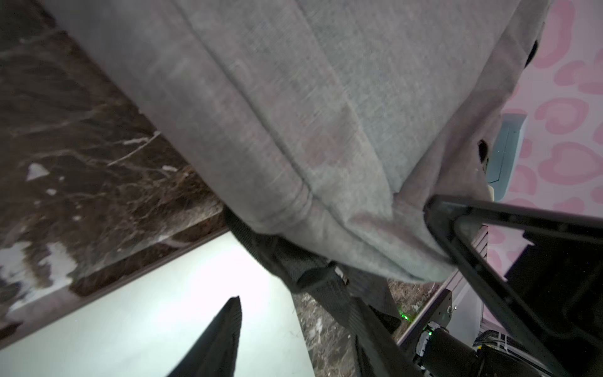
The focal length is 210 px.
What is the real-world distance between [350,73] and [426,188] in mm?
68

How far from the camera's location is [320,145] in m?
0.086

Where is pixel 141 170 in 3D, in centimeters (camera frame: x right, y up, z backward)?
(-8.1, 0.9, -11.2)

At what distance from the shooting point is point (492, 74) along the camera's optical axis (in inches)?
5.97

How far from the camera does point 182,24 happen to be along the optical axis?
6.5cm

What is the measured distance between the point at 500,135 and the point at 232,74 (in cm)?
40.1

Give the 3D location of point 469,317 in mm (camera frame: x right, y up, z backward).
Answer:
(426, -295, -511)

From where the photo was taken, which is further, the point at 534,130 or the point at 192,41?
the point at 534,130

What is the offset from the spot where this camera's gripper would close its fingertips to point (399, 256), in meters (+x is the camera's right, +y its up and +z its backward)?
(0.048, 0.021, -0.002)

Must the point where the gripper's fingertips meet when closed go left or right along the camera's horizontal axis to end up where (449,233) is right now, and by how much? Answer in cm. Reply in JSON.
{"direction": "right", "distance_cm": 7.6}

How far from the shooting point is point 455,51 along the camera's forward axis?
12.8 cm

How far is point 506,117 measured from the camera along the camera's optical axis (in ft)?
0.984

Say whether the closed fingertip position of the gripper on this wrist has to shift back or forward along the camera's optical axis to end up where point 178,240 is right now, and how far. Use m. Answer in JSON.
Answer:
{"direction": "forward", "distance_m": 0.032}

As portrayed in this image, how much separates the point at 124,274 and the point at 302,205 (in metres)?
0.107

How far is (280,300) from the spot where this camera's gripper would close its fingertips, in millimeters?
83

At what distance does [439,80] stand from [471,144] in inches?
1.55

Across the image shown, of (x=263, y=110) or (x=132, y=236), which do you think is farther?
(x=132, y=236)

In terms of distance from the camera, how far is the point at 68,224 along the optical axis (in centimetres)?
10.0

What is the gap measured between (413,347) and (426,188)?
0.338m

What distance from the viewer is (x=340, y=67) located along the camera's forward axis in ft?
0.307

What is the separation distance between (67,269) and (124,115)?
75 mm

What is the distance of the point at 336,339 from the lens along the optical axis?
0.752 feet

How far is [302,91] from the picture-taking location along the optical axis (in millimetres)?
84

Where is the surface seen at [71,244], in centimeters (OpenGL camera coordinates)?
(-10.8, -2.6, -10.1)

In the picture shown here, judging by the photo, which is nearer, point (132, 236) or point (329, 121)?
point (329, 121)

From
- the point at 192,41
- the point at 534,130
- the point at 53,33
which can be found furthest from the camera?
the point at 534,130

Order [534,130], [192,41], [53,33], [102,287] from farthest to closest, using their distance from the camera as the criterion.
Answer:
[534,130] → [102,287] → [53,33] → [192,41]
